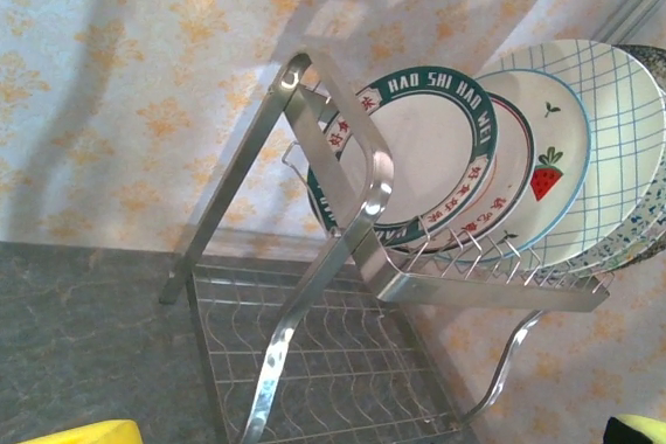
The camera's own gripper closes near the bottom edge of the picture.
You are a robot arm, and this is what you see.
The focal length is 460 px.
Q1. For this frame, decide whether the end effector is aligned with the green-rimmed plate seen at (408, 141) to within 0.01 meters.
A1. No

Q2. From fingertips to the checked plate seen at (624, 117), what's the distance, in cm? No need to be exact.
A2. 44

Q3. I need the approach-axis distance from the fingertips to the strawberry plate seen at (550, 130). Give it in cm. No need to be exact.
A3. 38

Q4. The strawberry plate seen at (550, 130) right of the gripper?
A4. Yes

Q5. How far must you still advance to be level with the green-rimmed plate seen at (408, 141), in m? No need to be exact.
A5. 0.35

